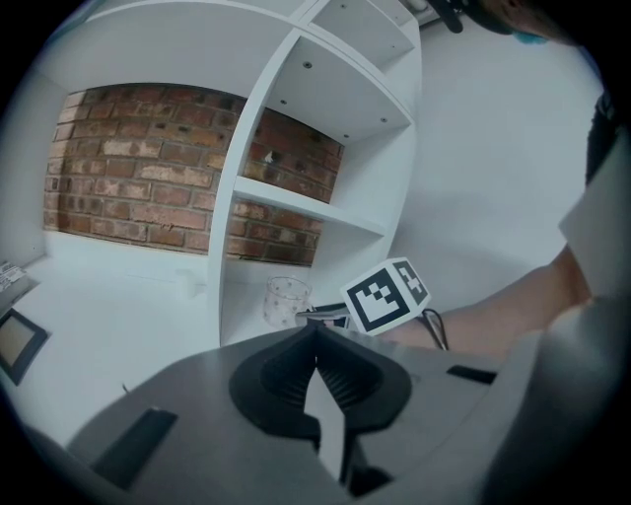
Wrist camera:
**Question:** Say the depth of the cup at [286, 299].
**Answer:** 260 mm

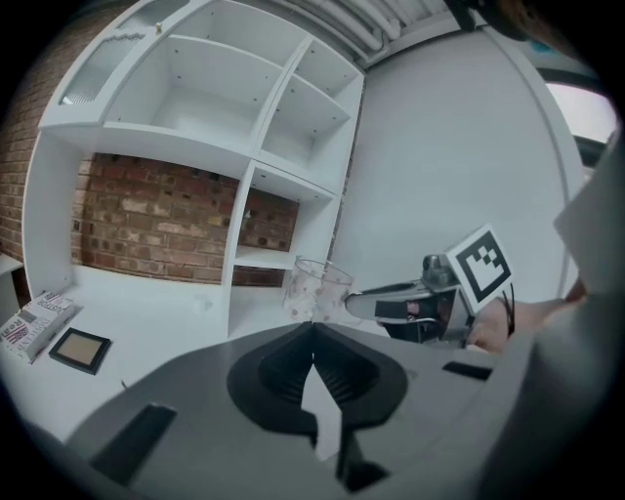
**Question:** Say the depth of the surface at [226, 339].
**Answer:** 359 mm

